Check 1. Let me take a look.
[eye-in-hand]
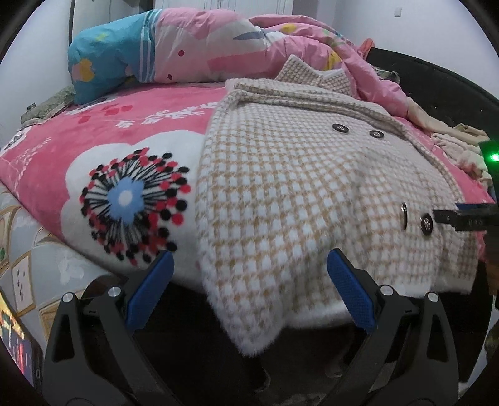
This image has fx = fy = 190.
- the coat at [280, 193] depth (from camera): 16 cm
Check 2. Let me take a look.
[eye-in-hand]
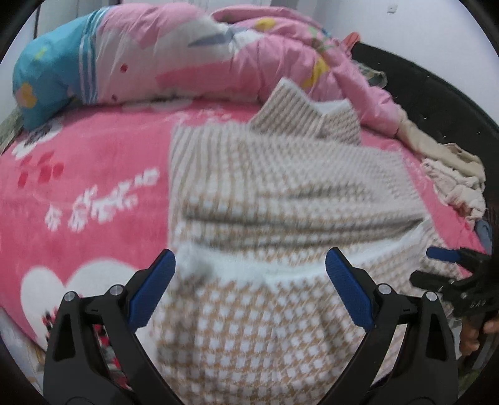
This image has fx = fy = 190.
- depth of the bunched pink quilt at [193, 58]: 32 cm
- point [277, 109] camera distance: 30 cm
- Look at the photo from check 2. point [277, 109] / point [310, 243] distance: 23 cm
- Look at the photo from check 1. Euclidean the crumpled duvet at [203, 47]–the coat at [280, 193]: 53 cm
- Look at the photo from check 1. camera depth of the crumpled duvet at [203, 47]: 41 cm
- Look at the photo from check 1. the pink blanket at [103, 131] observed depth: 24 cm
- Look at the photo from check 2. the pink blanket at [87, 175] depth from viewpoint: 21 cm
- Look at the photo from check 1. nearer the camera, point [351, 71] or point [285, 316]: point [285, 316]
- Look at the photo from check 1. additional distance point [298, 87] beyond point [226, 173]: 19 cm
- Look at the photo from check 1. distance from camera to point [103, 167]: 17 cm
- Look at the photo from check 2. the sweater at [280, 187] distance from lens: 21 cm
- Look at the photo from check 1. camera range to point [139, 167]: 18 cm
